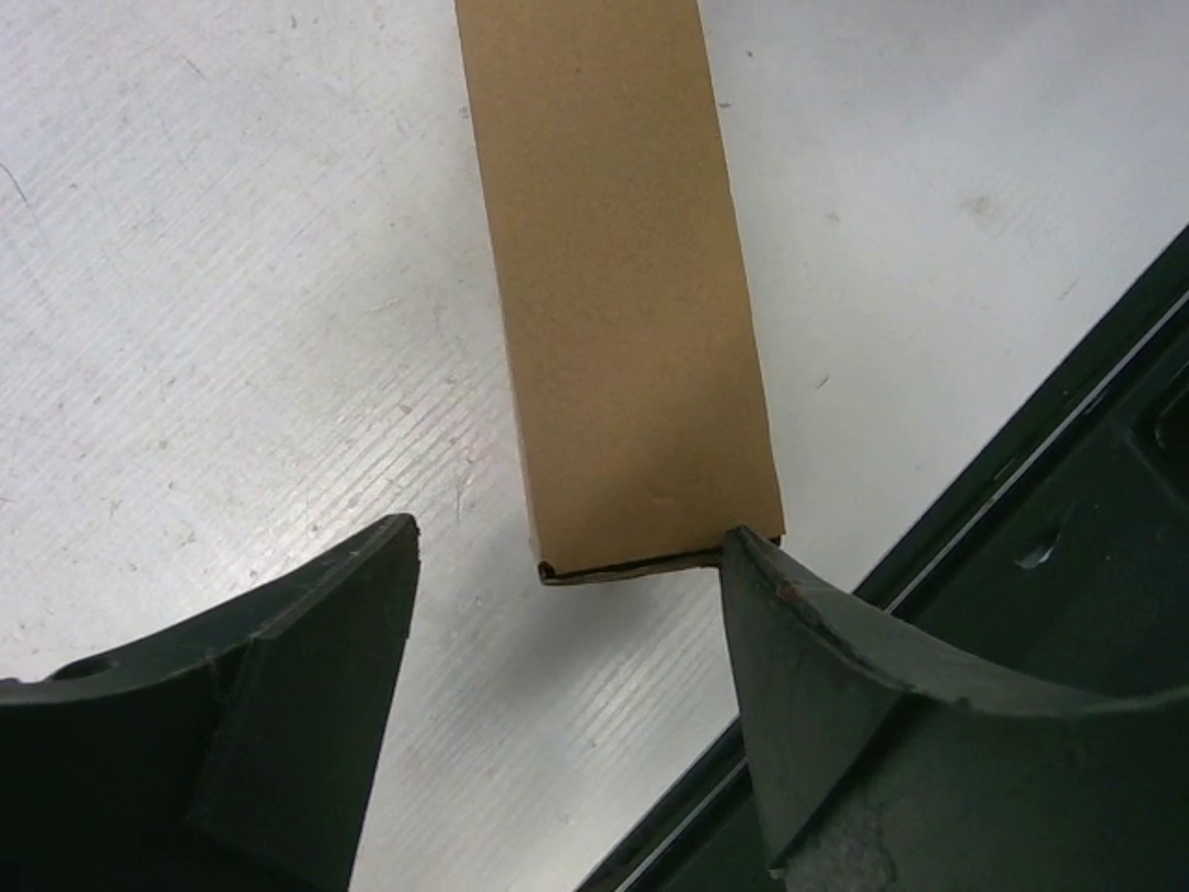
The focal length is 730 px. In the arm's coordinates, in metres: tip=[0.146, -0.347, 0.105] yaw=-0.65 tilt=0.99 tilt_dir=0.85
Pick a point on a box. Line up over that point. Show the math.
Box: at (645, 446)
Where the gripper would land: (565, 538)
Error right in the image ≈ 0.017 m
Error up in the image ≈ 0.019 m
Image right, in the arm's axes = (cos(yaw), sin(yaw)) = (cos(-0.65), sin(-0.65)) = (0.796, -0.605)
Image up, in the arm's axes = (-sin(yaw), cos(yaw)) = (0.605, 0.796)
Move = error right * image right + error up * image up = 0.017 * (0.796, -0.605) + 0.019 * (0.605, 0.796) = (0.025, 0.005) m
New position = tip + move = (0.146, -0.347) + (0.025, 0.005) = (0.171, -0.342) m
Distance to move = sqrt(0.025^2 + 0.005^2) = 0.025 m
Lined up before the move (within 0.02 m)? 0.025 >= 0.02, so no
